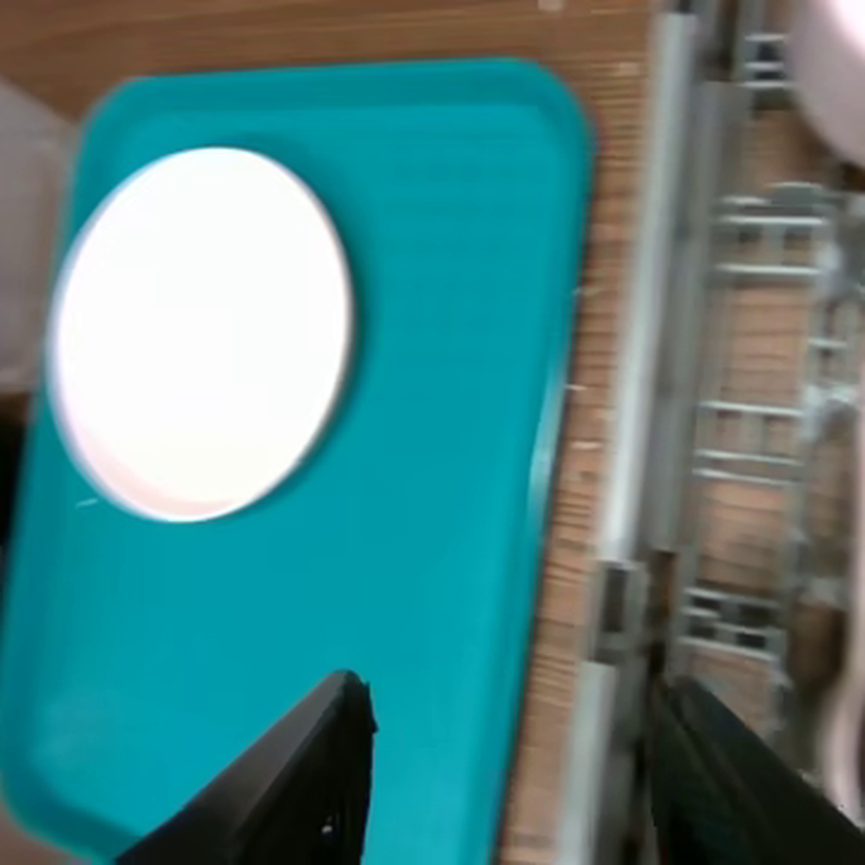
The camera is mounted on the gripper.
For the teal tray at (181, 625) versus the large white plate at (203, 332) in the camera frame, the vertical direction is down.
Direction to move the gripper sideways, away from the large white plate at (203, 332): right.
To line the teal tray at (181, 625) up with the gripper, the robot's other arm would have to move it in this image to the right.
